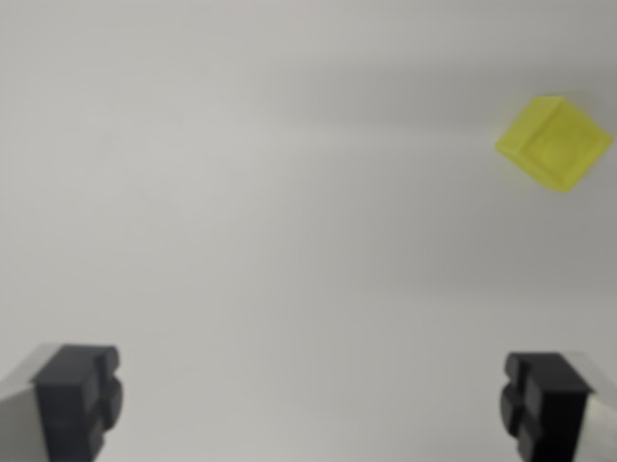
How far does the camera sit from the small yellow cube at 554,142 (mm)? Approx. 376 mm.
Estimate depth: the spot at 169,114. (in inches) Approx. 17.0 in.
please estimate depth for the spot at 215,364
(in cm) Approx. 49.2 cm.
